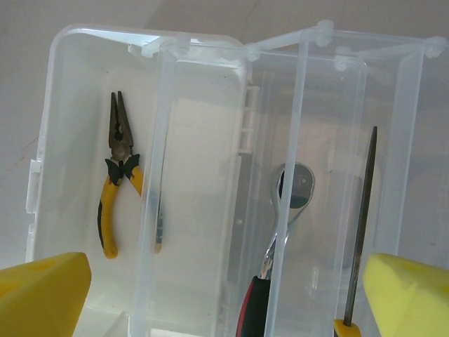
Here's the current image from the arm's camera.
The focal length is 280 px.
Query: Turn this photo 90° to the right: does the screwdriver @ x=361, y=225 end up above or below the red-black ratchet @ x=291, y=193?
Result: Below.
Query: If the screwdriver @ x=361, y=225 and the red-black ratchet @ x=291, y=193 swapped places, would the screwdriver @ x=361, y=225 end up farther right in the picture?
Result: No.
